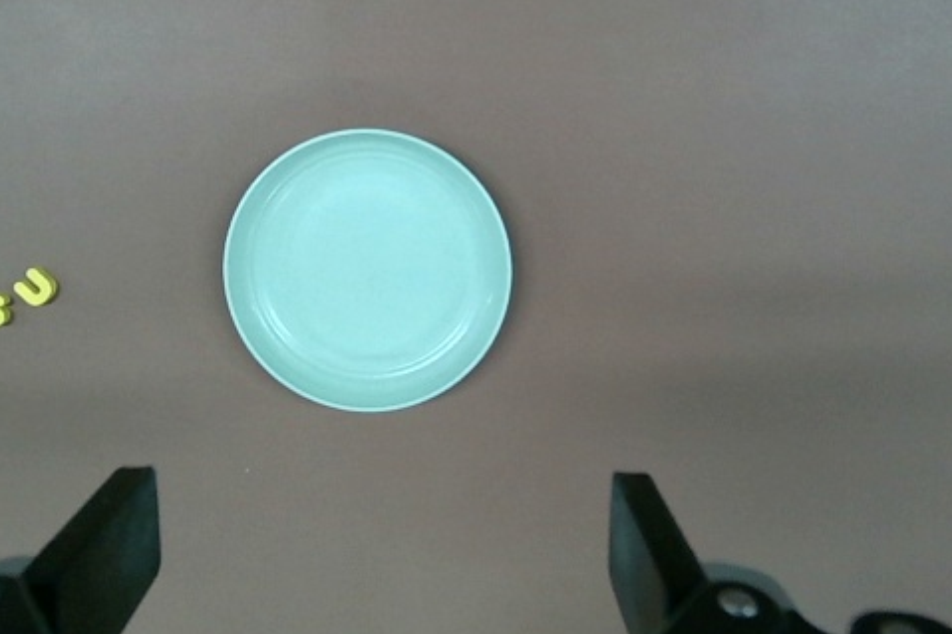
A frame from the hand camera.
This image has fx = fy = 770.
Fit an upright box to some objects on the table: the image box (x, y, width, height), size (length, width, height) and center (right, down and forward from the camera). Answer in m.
turquoise plate: [223, 129, 288, 282]; [0.195, 0.195, 0.020]; [-0.077, -0.032, 0.545] m

